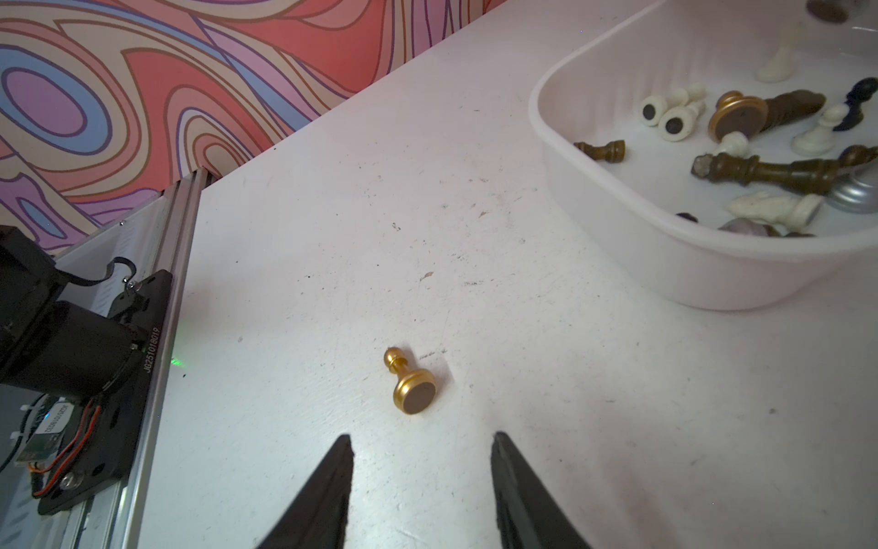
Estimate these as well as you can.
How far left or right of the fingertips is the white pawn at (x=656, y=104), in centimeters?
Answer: 16.9 right
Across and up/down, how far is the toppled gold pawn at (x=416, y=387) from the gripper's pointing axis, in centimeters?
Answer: 0.5 left / 3.8 down
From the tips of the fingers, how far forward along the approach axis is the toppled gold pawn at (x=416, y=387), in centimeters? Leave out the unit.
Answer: 6.0
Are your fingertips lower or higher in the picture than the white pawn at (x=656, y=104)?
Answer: Lower
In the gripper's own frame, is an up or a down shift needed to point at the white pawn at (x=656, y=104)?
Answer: up
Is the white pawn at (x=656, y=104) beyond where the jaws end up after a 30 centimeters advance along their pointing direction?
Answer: No
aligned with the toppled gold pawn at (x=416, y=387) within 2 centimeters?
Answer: No
